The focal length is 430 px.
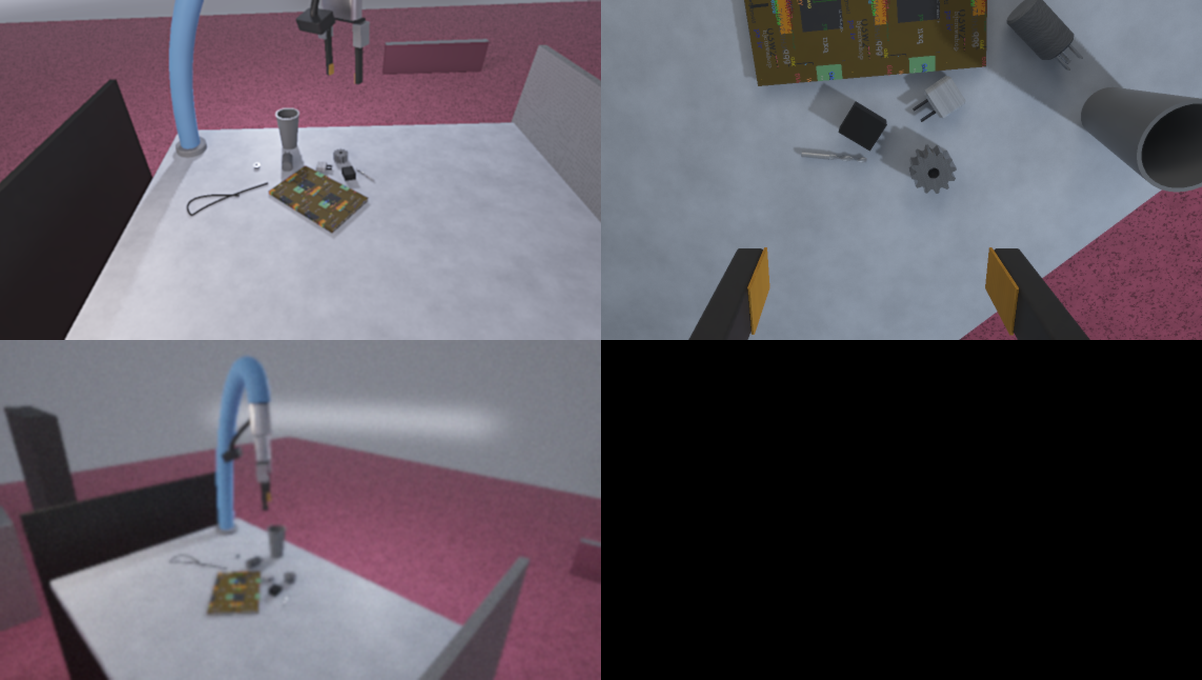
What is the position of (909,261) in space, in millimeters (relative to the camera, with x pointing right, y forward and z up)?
(7, 462, -97)

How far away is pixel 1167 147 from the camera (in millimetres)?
372

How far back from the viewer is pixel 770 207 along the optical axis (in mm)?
430

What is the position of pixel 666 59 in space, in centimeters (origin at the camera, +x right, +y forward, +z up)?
(-21.7, 37.2, 10.2)

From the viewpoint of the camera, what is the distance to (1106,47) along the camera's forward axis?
1.310 ft

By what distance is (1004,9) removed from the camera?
1.252 ft

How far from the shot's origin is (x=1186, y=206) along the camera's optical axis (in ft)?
4.241

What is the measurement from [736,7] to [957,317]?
1.279ft

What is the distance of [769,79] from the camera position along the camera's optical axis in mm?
377

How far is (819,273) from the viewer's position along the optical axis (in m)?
0.461

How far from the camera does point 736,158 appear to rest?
409 mm

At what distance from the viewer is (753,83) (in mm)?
386

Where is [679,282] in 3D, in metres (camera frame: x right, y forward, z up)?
(-0.248, 0.454, -0.126)
